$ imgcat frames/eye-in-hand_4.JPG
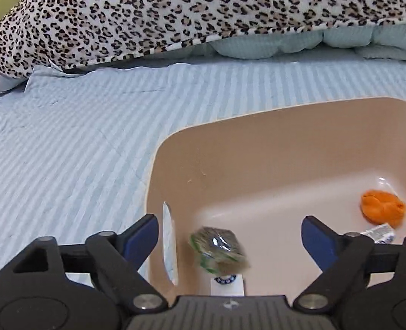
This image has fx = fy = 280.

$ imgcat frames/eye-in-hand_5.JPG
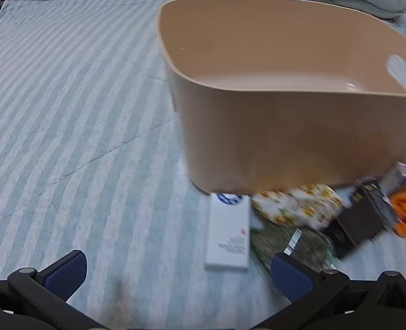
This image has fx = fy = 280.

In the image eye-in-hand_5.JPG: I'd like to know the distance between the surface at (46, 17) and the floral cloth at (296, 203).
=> 66.8 cm
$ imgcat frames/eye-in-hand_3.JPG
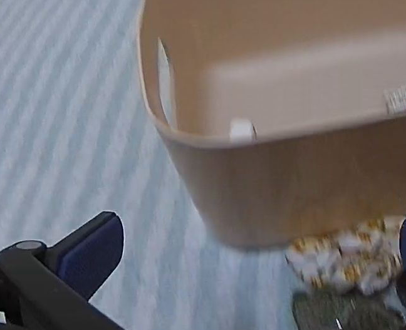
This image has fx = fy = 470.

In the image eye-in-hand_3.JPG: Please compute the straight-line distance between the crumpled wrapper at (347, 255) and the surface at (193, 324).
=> 9.8 cm
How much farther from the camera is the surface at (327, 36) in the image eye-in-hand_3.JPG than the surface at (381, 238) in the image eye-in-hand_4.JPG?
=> 17.0 cm
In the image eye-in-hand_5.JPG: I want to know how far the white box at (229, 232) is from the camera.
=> 20.2 cm
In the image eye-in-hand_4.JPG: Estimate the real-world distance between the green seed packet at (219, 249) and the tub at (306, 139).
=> 15.3 cm
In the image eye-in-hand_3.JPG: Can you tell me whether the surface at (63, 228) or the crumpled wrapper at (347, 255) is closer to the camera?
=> the crumpled wrapper at (347, 255)
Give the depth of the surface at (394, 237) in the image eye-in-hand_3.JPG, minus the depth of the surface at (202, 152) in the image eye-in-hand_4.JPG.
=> -3.9 cm
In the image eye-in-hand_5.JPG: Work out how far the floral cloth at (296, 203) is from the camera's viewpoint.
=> 19.5 cm
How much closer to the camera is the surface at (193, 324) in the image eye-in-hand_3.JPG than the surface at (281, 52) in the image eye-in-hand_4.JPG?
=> 41.5 cm
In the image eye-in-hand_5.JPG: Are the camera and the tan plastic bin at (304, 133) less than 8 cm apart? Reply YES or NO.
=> NO
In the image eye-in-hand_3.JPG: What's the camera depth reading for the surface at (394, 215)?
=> 26.8 cm
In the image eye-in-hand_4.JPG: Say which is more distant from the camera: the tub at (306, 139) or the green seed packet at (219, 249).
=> the tub
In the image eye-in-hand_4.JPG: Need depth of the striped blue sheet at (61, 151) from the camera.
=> 46.0 cm
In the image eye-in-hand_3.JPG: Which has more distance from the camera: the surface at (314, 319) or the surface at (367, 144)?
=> the surface at (314, 319)
